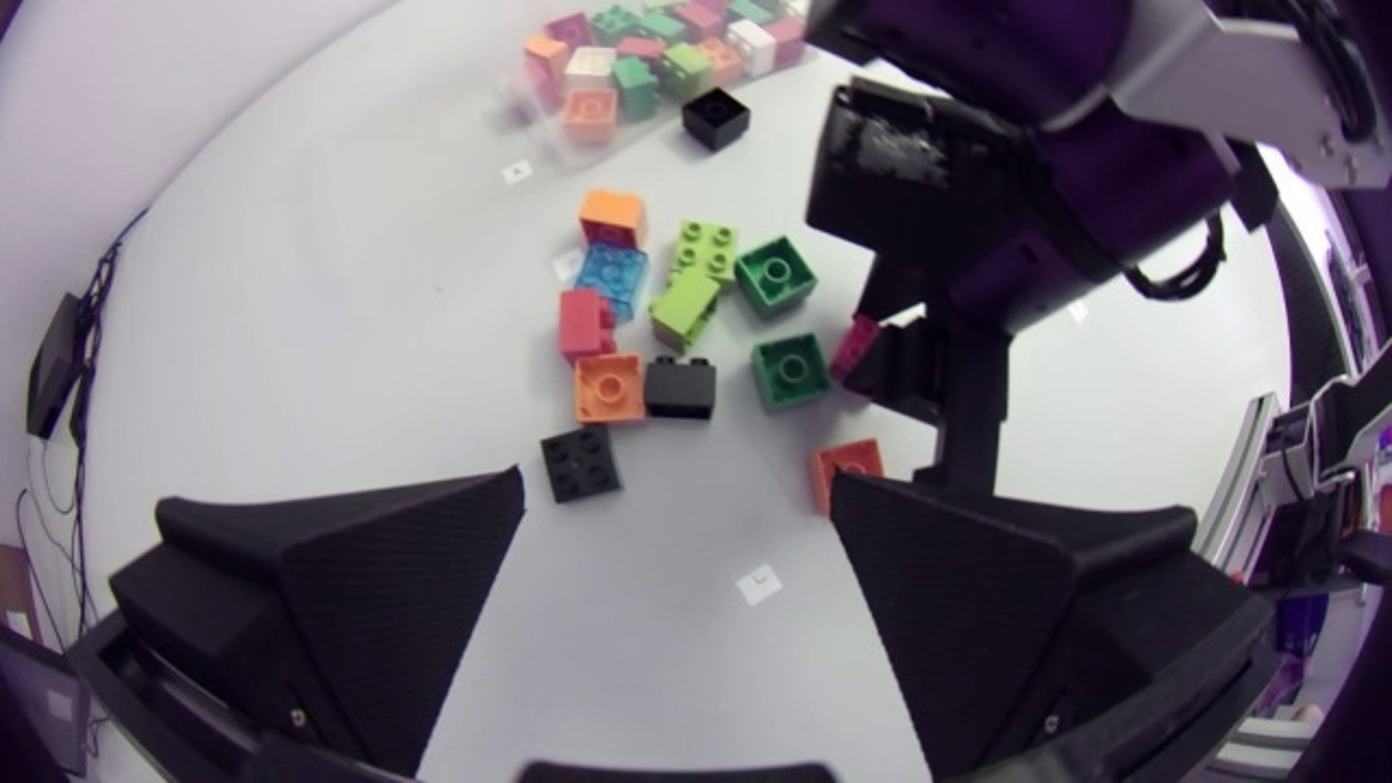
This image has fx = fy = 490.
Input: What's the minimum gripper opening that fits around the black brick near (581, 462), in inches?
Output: 1.3
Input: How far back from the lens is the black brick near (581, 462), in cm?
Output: 22.2
